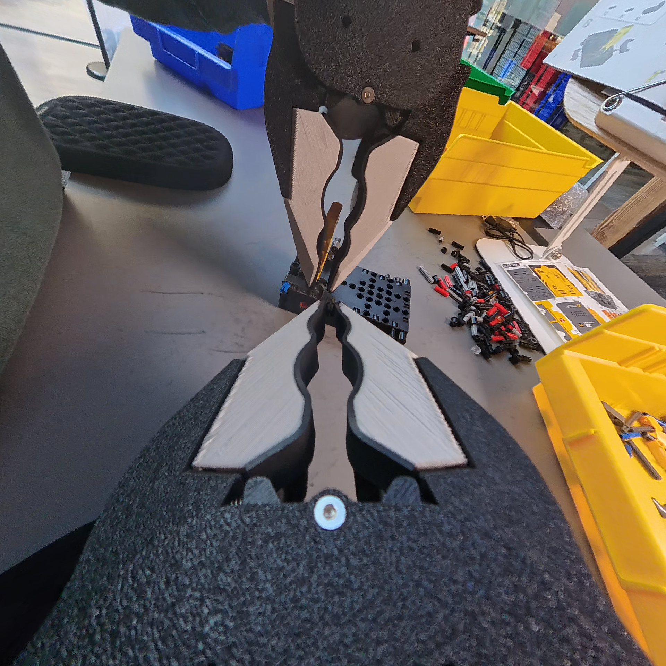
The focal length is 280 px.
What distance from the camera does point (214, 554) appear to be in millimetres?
46

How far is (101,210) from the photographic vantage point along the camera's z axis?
241 millimetres

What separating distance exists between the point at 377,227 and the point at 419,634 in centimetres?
17.0

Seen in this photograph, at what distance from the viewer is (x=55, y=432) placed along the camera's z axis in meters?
0.146

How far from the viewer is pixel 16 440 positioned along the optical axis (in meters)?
0.140

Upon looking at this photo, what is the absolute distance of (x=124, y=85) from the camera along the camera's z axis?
0.379m

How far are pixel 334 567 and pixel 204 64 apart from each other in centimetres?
57.4

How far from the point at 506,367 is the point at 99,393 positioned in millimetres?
313

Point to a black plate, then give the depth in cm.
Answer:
(378,299), 23.1 cm

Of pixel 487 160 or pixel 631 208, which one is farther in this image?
pixel 631 208

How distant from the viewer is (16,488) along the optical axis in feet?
0.427

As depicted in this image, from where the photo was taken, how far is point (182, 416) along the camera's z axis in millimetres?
75

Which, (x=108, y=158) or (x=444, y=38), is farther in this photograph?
(x=108, y=158)

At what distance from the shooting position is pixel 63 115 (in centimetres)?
27.1

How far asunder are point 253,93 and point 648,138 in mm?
472

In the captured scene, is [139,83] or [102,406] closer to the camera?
[102,406]

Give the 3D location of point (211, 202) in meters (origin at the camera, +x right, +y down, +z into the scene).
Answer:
(-0.125, -0.134, 0.287)

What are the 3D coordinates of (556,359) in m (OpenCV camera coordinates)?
(0.171, 0.020, 0.213)
